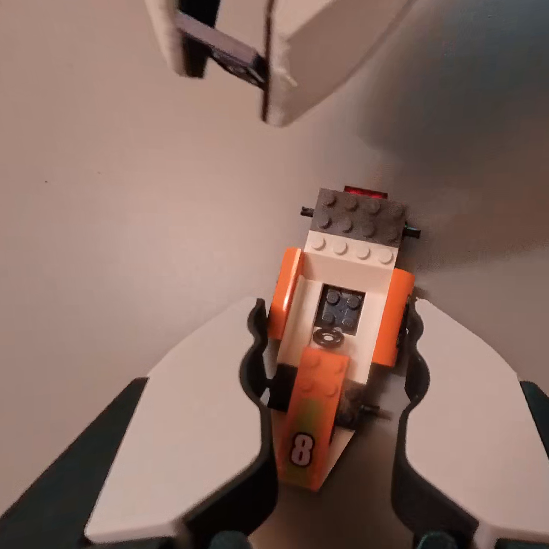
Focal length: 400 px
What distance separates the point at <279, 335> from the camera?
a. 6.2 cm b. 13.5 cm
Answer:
b.
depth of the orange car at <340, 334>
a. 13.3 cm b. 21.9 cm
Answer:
a.
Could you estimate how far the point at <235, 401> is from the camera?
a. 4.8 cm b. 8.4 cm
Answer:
b.
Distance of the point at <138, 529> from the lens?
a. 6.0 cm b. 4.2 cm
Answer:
a.
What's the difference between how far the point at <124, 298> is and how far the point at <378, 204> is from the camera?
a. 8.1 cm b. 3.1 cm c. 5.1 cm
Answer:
b.
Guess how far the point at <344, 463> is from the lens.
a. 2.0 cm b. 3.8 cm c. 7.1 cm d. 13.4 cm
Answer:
d.
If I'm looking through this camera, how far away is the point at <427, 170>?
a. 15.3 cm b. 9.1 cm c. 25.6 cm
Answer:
a.
